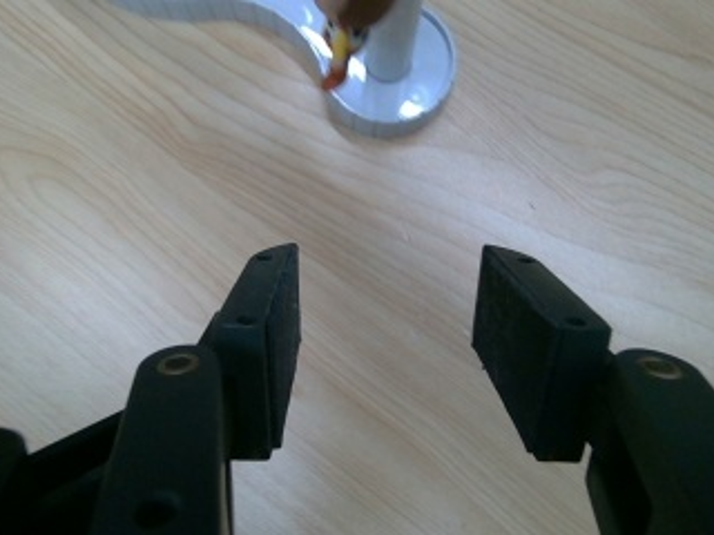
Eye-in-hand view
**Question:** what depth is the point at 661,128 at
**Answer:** ~21.9 cm

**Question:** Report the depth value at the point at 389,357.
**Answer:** ~20.3 cm

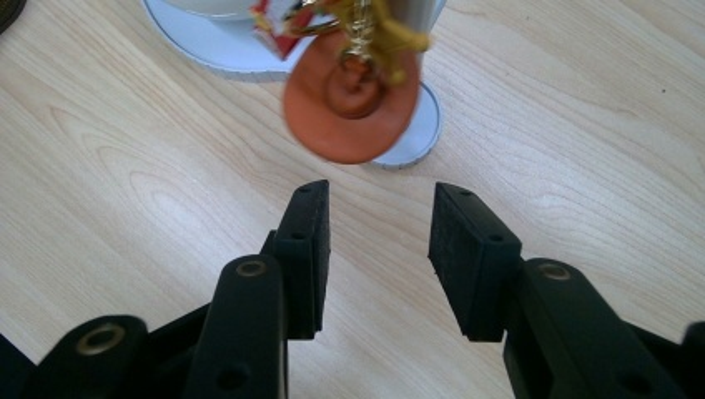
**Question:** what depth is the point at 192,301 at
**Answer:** ~23.3 cm

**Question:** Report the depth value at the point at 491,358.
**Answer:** ~21.9 cm

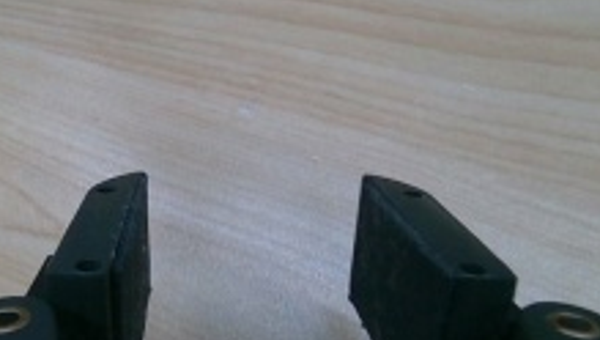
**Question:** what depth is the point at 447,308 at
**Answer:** ~7.3 cm

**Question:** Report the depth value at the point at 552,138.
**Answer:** ~14.7 cm

